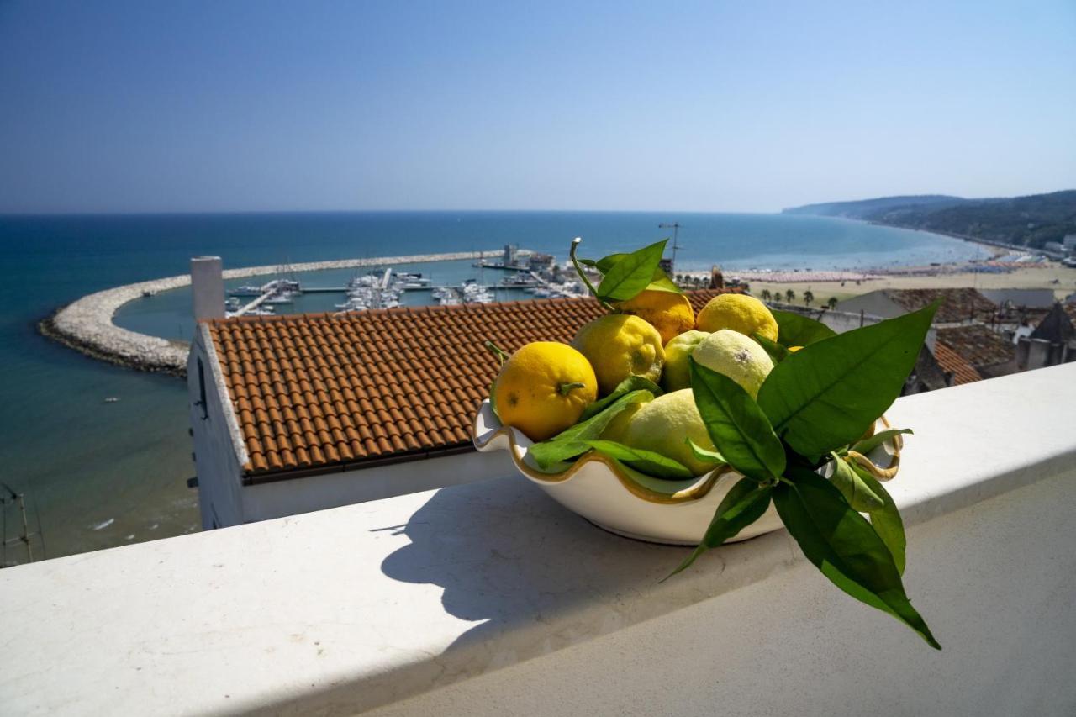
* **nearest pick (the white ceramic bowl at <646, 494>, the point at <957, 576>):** the white ceramic bowl at <646, 494>
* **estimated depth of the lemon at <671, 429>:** 59.2 cm
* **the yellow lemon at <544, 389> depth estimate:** 62.4 cm
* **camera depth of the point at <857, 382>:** 54.6 cm
